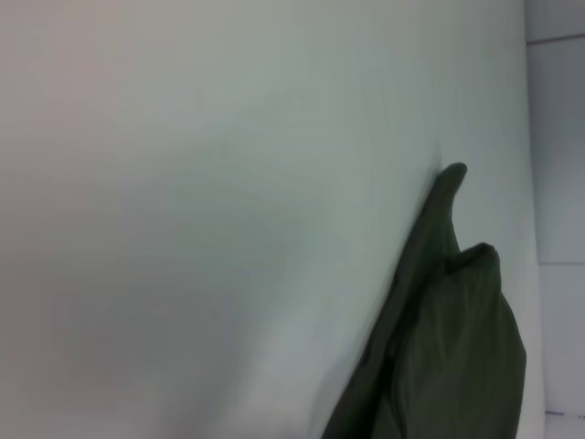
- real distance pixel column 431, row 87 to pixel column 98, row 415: 300 mm
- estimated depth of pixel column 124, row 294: 115 mm
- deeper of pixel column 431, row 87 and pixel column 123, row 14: Pixel column 431, row 87
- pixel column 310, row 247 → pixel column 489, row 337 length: 181 mm
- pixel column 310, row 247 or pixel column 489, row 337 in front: Pixel column 310, row 247
